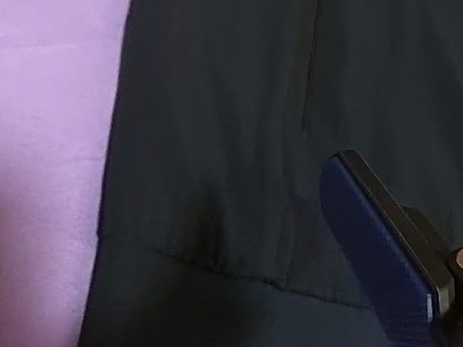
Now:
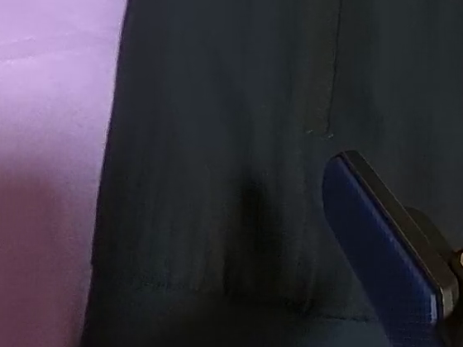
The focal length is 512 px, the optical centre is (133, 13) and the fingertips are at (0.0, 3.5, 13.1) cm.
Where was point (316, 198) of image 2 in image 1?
[303, 190]
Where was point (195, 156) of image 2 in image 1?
[189, 143]
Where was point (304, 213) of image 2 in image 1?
[284, 200]
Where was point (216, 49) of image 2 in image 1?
[207, 50]
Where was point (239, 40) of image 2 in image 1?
[227, 44]
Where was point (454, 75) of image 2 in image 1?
[414, 92]
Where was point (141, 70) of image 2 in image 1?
[143, 64]
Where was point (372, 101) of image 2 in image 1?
[342, 108]
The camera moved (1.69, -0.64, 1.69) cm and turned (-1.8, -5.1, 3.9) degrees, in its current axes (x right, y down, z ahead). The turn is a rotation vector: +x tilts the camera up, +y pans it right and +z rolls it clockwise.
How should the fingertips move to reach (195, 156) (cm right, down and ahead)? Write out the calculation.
Same point in image 1: (189, 143)
Lens distortion: small
With the camera's turn undone = (189, 143) rotated by (1.8, 5.1, -3.9) degrees = (243, 122)
Parallax in x = 243 - 195 = 48 px
Pixels from centre = 243 - 133 = 110 px
Depth = (focal length × move right - pixels from centre × move ahead) / parallax = (512 × 1.69 - 110 × 1.69) / 48 = (865.28 - 185.9) / 48 = 679.38 / 48 = 14.2 cm
Right of the camera ≈ 1.8 cm
Down from the camera ≈ 4.1 cm
From the fingertips = (right, down, depth) - fingertips = (1.8, 4.1, 14.2) - (0.0, 3.5, 13.1) = (1.8, 0.6, 1.1) cm
Would the fingertips close on that exact spot? maybe
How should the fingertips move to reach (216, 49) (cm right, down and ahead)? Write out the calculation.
Same point in image 1: (207, 50)
Lens distortion: small
With the camera's turn undone = (207, 50) rotated by (1.8, 5.1, -3.9) degrees = (256, 28)
Parallax in x = 256 - 216 = 40 px
Pixels from centre = 256 - 133 = 123 px
Depth = (focal length × move right - pixels from centre × move ahead) / parallax = (512 × 1.69 - 123 × 1.69) / 40 = (865.28 - 207.87) / 40 = 657.41 / 40 = 16.4 cm
Right of the camera = (x - centre x) × depth / focal length = (216 - 133) × 16.4 / 512 = 2.7 cm
Down from the camera = (y - centre y) × depth / focal length = (49 - 13) × 16.4 / 512 = 1.2 cm
From the fingertips = (right, down, depth) - fingertips = (2.7, 1.2, 16.4) - (0.0, 3.5, 13.1) = (2.7, -2.3, 3.3) cm
Would the fingertips close on that exact spot? no
